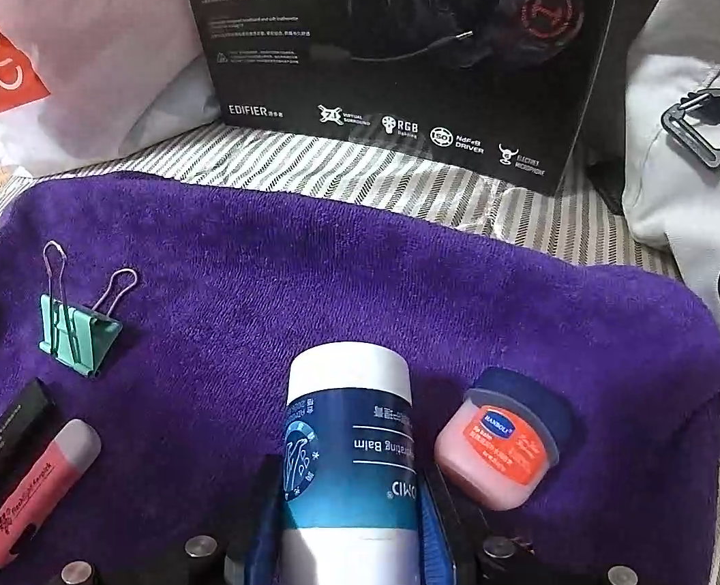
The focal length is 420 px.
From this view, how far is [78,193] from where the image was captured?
17.6cm

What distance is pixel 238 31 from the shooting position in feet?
0.64

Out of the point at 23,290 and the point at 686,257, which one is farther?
the point at 23,290

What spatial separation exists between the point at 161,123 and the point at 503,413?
0.855 feet

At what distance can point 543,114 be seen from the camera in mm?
172

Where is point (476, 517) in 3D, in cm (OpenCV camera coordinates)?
(2.7, 4.9, 8.2)

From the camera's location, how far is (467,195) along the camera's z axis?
205 mm

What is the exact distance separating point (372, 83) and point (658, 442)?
0.20m

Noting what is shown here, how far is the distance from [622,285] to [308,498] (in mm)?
117

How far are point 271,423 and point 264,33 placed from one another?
0.638ft

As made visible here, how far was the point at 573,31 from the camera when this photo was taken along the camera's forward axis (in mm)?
133

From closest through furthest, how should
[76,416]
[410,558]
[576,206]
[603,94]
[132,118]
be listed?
[410,558]
[76,416]
[603,94]
[576,206]
[132,118]

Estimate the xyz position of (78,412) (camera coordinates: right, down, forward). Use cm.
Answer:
(-11.3, 4.4, 13.6)

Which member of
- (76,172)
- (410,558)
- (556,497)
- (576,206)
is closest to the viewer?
(410,558)

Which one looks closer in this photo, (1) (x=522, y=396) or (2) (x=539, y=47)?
(1) (x=522, y=396)

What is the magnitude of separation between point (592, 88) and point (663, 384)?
0.14 meters

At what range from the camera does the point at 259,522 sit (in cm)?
7.8

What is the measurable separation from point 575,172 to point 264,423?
8.53 inches

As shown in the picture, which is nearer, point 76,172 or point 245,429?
point 245,429

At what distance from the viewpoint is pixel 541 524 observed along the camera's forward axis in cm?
10.6

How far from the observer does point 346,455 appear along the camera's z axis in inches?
3.61

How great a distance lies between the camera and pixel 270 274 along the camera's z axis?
0.16 m

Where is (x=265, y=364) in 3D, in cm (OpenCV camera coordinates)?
(-3.4, 2.5, 14.5)
